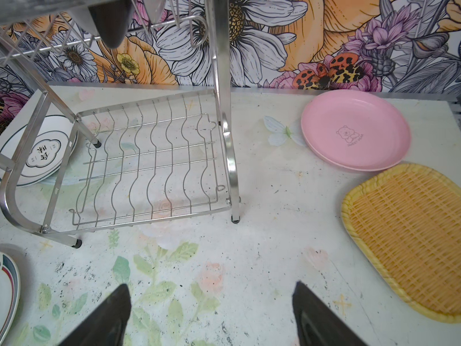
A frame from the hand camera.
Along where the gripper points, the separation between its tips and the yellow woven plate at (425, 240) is 6.5 in.
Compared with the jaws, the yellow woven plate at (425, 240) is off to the right.
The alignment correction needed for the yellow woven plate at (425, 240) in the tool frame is 13.2 in to the right and 4.7 in down.
